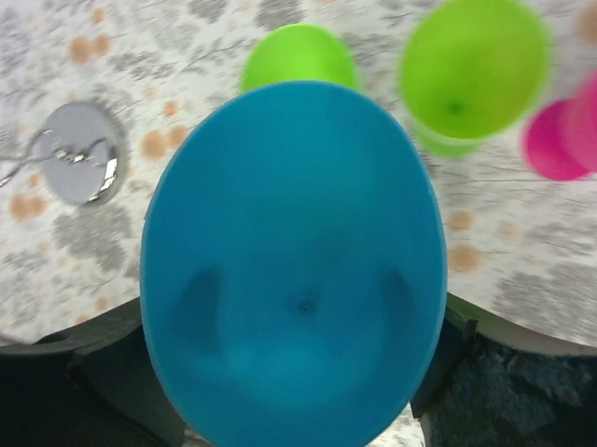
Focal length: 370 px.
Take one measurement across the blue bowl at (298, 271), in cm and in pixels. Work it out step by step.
Real size ≈ 7.1 cm
Edges: (141, 264), (445, 264)
Apparent size = 445 - 141 = 304 px
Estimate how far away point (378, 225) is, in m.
0.108
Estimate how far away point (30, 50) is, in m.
0.537
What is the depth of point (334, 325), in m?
0.116
